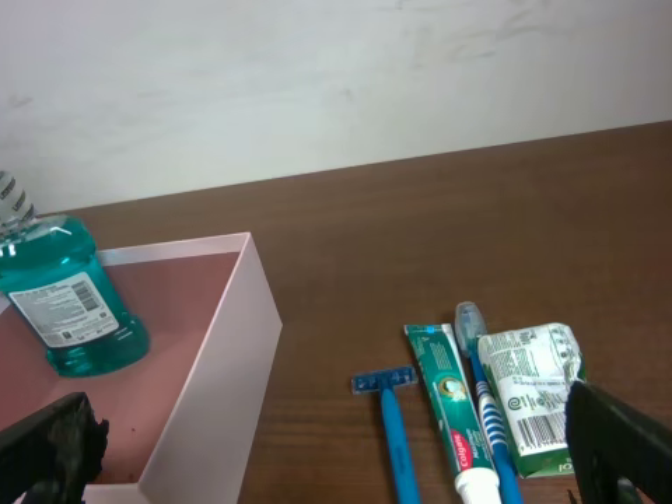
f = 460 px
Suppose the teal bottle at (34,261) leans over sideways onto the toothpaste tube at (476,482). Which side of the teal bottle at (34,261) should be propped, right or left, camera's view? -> right
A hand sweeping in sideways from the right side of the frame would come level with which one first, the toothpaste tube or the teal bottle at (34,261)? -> the toothpaste tube
